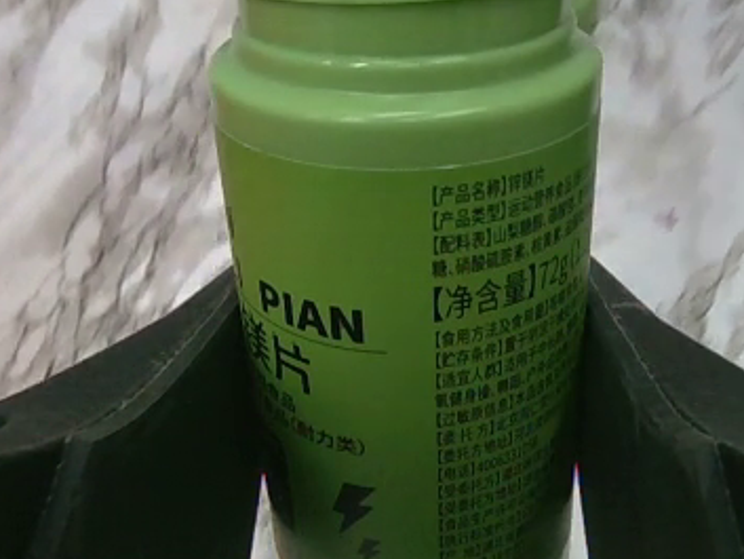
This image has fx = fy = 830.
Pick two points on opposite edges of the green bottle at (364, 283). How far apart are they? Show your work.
Actual size ≈ 4.3 cm
Edge pixels: (241, 283), (584, 283)
Size in pixels = 584 - 241 = 343 px
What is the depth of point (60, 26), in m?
0.443
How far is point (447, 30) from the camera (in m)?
0.084
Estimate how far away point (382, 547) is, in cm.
10.8
